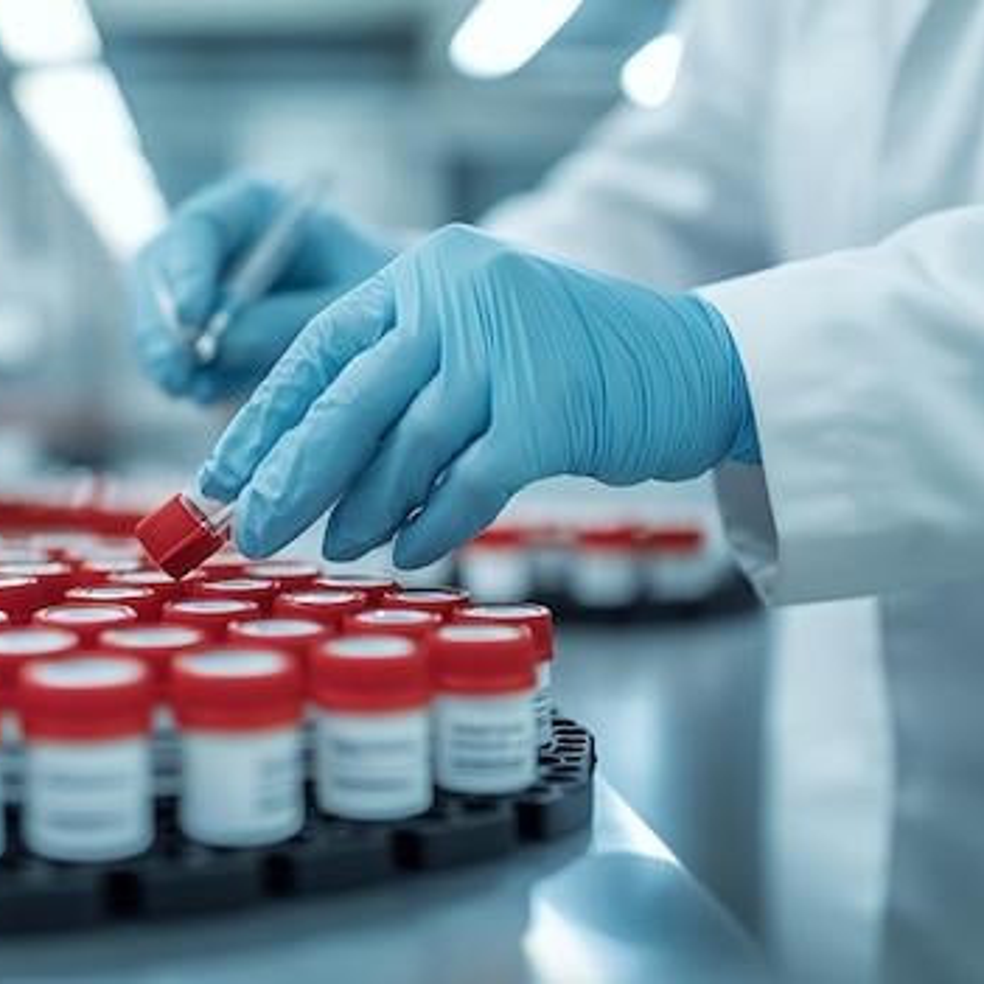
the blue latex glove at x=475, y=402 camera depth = 613 mm
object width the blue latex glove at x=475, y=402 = 95 mm
